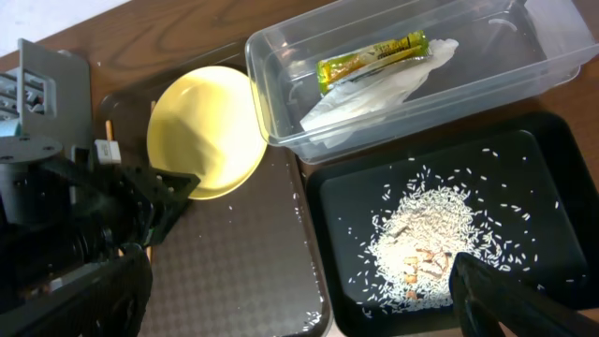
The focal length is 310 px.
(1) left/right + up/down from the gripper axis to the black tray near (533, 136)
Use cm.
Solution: Right: 25.9 centimeters, down: 3.5 centimeters.
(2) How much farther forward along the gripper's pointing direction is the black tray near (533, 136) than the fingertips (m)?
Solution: 0.245 meters.
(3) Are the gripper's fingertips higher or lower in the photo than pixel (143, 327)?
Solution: Higher.
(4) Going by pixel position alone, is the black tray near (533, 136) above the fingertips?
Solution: Yes.
